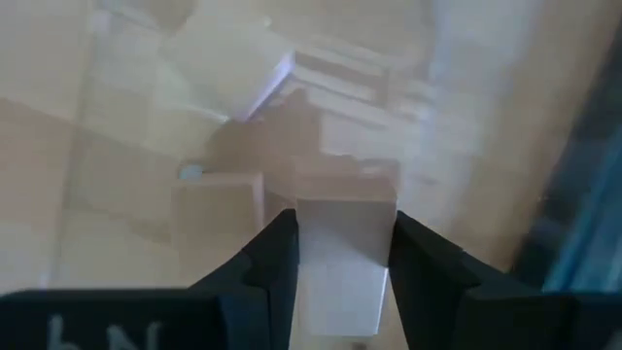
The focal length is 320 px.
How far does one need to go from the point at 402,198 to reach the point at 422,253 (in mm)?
59

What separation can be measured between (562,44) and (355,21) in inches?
3.45

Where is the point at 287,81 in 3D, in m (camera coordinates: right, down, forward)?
(-0.008, -0.036, 0.124)

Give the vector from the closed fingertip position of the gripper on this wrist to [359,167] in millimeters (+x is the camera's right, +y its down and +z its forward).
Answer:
(10, -20, 20)

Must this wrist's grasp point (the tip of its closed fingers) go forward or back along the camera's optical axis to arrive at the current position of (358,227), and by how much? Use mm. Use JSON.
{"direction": "back", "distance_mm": 20}

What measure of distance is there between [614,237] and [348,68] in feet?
0.45

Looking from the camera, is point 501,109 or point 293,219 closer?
point 293,219

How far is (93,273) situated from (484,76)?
17.9 centimetres

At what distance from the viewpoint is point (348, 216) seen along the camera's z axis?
0.09 m

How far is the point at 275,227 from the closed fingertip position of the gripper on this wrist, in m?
0.03

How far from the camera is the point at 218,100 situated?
0.402 feet

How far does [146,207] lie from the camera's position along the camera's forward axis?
12.5 cm

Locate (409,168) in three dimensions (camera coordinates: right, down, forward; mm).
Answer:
(42, -1, 130)

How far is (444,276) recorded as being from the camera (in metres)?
0.06

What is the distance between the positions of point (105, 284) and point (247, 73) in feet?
0.34

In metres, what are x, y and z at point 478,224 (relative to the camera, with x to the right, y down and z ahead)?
(0.074, 0.023, 0.134)

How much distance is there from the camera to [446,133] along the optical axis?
129 millimetres

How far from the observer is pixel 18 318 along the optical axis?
0.04m

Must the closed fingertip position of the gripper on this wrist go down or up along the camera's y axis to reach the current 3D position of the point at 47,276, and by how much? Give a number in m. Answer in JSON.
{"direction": "down", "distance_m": 0.024}

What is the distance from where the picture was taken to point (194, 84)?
12.1 cm

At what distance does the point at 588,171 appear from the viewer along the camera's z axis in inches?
5.28

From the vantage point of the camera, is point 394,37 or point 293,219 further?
point 394,37

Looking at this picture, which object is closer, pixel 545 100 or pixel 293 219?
pixel 293 219

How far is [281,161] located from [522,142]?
103mm

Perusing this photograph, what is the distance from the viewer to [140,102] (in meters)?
0.12
